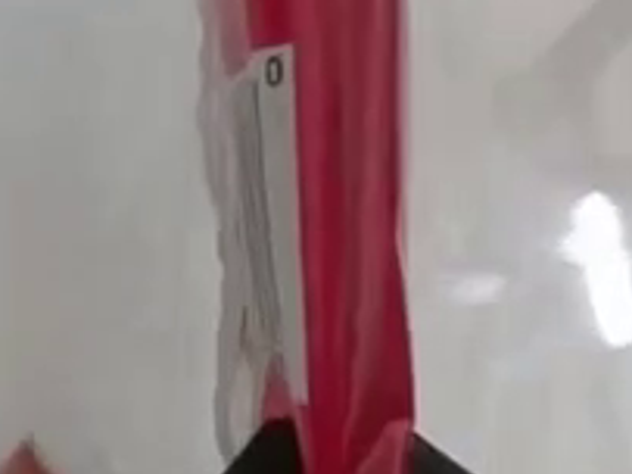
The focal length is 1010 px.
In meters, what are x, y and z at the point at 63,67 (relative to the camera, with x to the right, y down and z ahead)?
(-0.061, -0.040, 0.241)

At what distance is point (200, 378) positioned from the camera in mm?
220

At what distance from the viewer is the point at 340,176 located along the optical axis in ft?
0.29

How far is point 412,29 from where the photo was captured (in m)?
0.32

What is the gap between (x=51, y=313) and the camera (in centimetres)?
20.9

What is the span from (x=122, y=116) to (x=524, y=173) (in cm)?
12.9

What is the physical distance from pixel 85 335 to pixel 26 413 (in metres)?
0.02

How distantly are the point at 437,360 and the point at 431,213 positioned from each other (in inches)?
1.75

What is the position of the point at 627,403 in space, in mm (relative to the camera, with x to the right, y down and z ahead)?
(87, 47, 287)

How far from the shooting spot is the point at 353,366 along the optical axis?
0.283 ft

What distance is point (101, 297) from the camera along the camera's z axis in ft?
0.71

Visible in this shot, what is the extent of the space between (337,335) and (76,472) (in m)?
0.13

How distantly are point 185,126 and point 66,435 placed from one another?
0.09m

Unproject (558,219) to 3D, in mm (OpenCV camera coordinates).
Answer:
(72, -5, 309)

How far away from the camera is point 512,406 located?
0.868 feet

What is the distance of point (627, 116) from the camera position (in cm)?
35.2

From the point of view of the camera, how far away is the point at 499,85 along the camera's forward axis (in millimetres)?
325

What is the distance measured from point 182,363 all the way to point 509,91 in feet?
0.51
